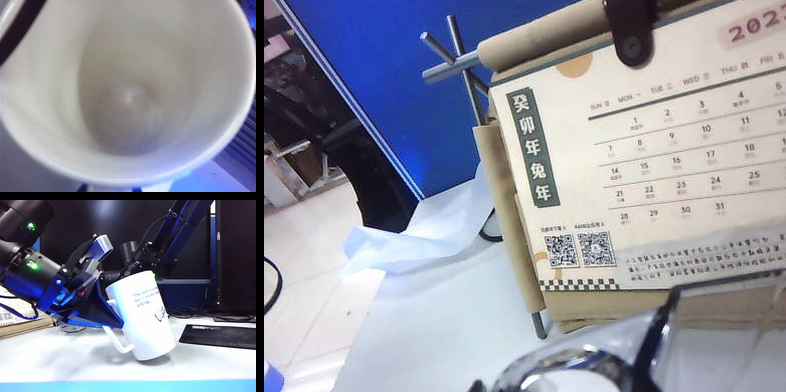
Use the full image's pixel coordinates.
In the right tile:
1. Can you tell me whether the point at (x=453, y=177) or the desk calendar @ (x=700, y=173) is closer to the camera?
The desk calendar @ (x=700, y=173)
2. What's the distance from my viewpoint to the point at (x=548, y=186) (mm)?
233 mm
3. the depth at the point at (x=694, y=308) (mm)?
209 mm
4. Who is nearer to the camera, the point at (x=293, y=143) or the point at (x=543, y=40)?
The point at (x=543, y=40)
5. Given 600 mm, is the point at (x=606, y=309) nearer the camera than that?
Yep
